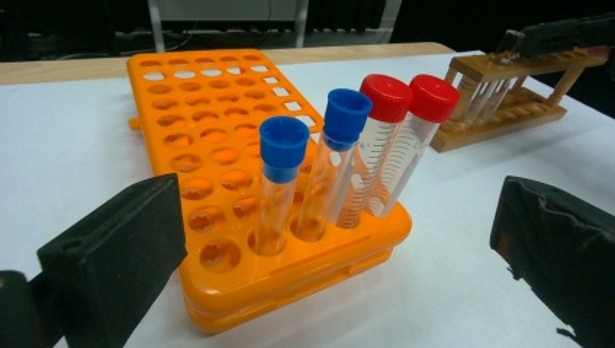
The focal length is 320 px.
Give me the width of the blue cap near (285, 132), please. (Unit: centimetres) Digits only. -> 1.4
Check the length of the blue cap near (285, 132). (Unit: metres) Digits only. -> 0.022
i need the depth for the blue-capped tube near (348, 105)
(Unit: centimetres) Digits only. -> 11.5
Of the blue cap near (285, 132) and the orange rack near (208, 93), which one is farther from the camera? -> orange rack
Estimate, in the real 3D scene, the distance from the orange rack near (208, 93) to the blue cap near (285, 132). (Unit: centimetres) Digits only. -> 16.2
